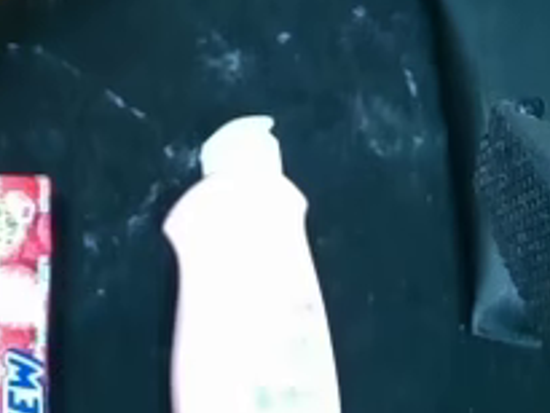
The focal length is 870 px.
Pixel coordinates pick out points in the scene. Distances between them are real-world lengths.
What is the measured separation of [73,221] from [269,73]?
10.2 cm

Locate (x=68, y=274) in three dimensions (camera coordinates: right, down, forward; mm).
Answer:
(-73, 24, 301)

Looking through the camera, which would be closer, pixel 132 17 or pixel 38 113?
pixel 38 113

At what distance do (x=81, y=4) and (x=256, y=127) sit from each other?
8.6 centimetres

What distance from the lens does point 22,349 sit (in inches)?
10.65

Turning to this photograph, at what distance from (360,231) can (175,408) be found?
105 mm

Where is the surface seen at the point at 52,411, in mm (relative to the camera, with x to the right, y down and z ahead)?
(-75, 70, 287)

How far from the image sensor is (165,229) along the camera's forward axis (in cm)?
31.1

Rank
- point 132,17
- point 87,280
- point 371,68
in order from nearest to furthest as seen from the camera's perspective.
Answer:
1. point 87,280
2. point 132,17
3. point 371,68

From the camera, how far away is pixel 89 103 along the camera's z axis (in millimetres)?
323

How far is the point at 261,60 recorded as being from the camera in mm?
353

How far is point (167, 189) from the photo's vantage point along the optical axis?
32.4cm

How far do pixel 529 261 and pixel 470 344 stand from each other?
0.771ft

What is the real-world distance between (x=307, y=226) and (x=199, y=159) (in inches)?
1.88

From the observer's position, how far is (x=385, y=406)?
0.328 m

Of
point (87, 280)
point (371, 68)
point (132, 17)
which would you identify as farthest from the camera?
point (371, 68)

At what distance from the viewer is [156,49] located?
1.112 ft

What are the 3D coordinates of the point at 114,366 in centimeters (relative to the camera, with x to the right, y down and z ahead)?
(-5.6, 5.5, 29.8)

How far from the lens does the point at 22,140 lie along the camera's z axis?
1.014 ft

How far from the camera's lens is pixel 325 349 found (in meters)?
0.296

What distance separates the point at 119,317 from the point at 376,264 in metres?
0.101

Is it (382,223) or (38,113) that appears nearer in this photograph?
(38,113)
